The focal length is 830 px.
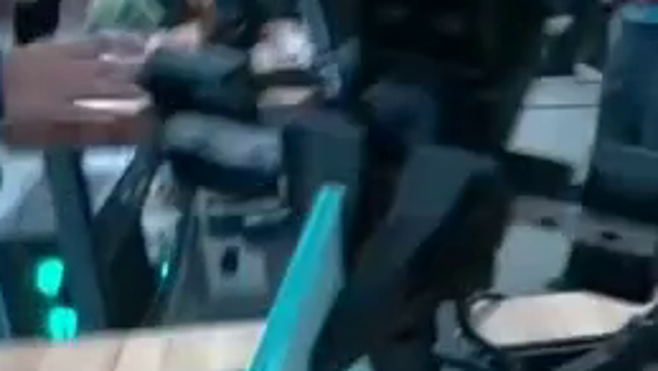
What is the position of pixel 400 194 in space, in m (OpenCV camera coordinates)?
(0.023, 0.003, 0.263)

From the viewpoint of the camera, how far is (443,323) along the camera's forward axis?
1.798 ft

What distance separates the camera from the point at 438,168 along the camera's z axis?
266mm

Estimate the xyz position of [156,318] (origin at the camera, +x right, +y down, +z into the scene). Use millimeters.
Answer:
(-423, 341, 2188)

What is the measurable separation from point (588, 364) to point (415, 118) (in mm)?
313

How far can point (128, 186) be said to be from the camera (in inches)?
75.78

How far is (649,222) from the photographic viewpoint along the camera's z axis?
265mm

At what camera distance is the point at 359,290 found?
24.3 cm

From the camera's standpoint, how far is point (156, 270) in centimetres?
228.8

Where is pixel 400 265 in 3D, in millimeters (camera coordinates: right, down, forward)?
(22, 24, 248)

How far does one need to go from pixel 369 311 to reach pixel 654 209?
10.4 cm

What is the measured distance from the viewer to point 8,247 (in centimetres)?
196.8

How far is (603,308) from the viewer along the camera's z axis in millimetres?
637

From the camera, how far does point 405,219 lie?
0.257 metres
